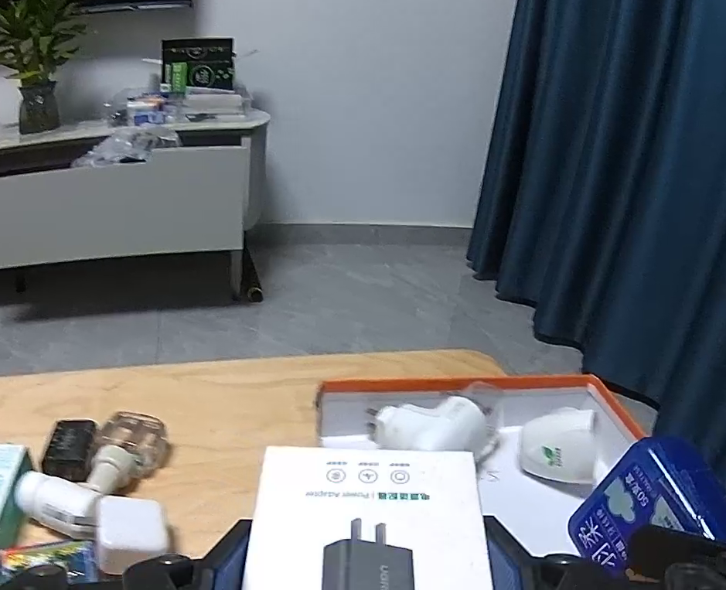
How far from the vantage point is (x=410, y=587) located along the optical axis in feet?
0.32

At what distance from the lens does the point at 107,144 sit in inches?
45.67

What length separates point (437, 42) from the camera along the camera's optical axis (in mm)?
1676

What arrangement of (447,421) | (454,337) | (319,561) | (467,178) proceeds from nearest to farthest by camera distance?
(319,561), (447,421), (454,337), (467,178)

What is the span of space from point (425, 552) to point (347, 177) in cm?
175.1

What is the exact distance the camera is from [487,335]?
146.9cm

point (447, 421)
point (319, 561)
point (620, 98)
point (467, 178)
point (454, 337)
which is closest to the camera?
point (319, 561)

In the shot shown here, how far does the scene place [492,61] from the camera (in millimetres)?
1737

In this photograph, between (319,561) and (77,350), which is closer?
(319,561)

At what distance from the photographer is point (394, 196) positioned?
1862mm

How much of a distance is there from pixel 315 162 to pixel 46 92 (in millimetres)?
843

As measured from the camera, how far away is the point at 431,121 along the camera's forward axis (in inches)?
70.30

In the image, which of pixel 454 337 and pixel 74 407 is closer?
pixel 74 407

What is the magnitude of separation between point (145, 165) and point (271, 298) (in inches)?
20.15

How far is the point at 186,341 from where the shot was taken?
1.29m

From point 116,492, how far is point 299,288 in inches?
49.93

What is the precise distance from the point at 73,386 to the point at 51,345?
95.5 centimetres

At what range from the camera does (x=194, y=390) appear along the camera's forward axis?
43.4cm

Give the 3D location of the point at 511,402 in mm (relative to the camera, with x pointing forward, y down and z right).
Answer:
(388, 74, 104)

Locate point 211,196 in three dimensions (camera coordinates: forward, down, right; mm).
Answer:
(1241, -227, -334)

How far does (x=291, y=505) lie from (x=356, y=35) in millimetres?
1722

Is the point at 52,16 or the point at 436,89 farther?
the point at 436,89

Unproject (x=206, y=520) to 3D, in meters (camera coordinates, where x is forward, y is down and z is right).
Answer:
(0.310, 0.130, -0.094)
